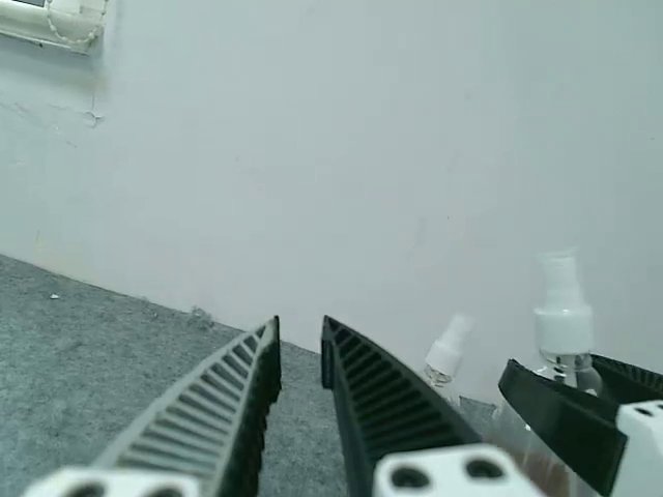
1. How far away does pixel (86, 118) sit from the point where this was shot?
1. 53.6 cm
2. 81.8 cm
1
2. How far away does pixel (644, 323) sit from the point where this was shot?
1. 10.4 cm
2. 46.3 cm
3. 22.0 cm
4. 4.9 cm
2
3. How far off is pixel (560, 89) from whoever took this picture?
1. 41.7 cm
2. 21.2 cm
1
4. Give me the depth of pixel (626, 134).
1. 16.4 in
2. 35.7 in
1
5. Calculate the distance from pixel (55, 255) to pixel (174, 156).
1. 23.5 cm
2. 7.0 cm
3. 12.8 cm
1
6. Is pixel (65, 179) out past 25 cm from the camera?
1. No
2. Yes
2
